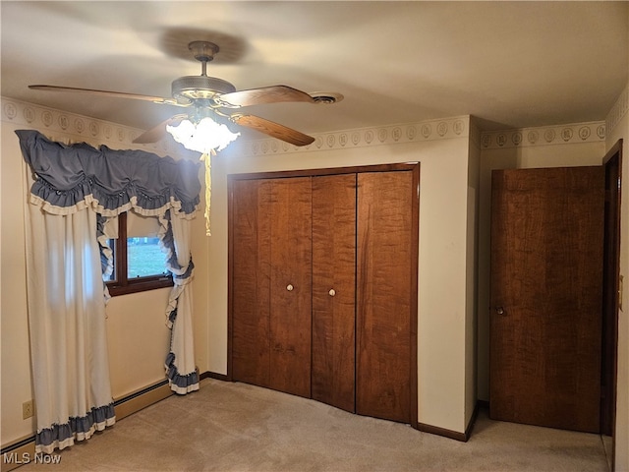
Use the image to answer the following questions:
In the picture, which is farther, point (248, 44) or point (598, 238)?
point (598, 238)

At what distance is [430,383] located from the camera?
3.23 meters

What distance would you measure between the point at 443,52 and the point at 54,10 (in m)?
1.57

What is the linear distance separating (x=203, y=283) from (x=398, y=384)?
2110mm

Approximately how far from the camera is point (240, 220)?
407 cm

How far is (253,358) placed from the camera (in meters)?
4.05

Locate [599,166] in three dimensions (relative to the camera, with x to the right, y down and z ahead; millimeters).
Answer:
(2119, -516, 3143)

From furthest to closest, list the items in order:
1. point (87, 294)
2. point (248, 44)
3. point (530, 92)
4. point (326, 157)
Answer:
1. point (326, 157)
2. point (87, 294)
3. point (530, 92)
4. point (248, 44)

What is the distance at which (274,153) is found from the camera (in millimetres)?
3885

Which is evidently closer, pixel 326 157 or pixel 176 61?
pixel 176 61

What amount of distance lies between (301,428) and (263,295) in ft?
4.00

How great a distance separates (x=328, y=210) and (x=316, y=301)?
2.62 ft

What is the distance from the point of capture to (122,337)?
3.45 meters

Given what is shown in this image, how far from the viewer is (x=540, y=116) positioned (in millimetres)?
3029

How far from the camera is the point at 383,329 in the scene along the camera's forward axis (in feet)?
11.1

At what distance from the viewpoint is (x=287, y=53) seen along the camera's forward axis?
1.91 m

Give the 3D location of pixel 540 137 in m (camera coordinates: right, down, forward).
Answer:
(1.81, -0.79, 3.39)

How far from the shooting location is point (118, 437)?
308 cm

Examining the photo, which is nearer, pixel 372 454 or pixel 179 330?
pixel 372 454

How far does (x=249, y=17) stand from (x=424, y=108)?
160 cm

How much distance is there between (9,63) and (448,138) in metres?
2.70

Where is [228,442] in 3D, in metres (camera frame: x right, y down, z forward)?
(-0.62, 1.48, 3.02)

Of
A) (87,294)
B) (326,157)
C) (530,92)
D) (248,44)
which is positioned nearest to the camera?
(248,44)
